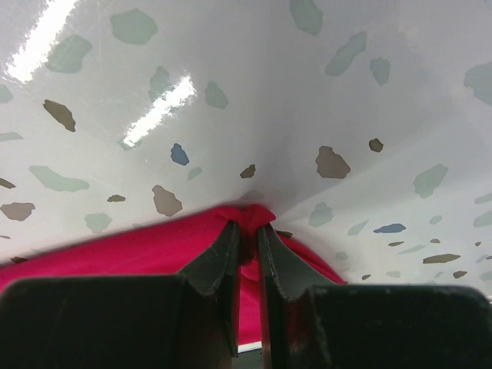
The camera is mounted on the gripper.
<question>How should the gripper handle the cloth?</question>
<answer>Pinch a fold of the cloth firmly between the fingers and lift it slowly so that it doesn't slip out.</answer>
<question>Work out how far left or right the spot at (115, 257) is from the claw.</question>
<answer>72 millimeters left</answer>
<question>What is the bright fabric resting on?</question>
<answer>The pinkish-red fabric is resting on a glossy pale surface with scattered speckles.</answer>
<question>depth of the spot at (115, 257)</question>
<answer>around 161 millimeters</answer>
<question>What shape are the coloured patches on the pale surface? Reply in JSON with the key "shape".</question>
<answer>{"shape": "irregular"}</answer>
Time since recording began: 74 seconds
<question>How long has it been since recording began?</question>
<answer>It has been 74 seconds since recording began.</answer>
